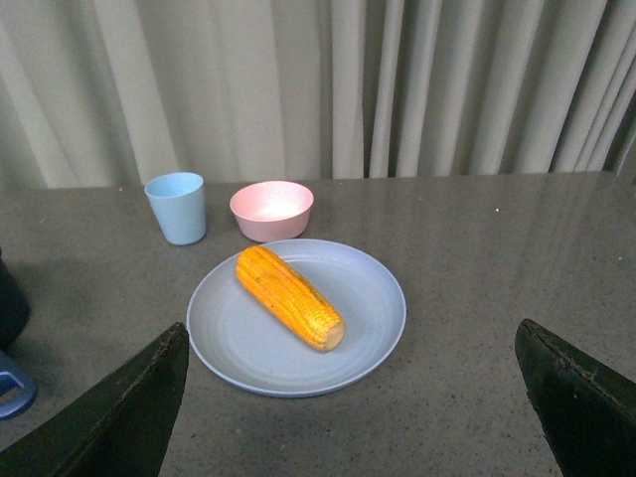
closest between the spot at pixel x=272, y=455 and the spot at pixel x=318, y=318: the spot at pixel x=272, y=455
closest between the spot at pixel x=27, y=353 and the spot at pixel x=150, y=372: the spot at pixel x=150, y=372
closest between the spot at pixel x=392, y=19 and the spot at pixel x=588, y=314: the spot at pixel x=588, y=314
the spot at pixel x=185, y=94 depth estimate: 672 mm
